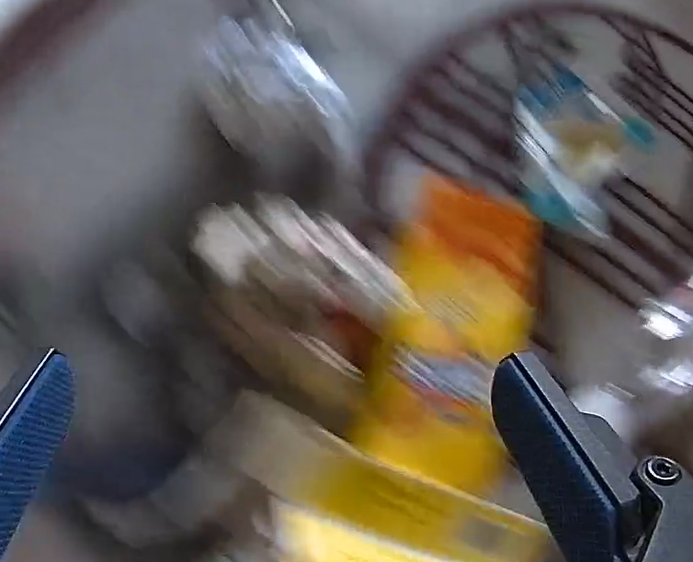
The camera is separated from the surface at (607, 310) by 29.1 centimeters.
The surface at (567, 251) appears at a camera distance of 29.5 centimeters.
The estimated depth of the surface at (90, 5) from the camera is 27.9 centimeters.
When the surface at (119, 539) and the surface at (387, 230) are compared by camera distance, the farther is the surface at (387, 230).
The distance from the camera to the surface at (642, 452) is 27.4 centimeters.
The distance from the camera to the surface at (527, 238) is 24.7 centimeters.
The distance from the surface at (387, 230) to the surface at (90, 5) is 21.8 centimeters.
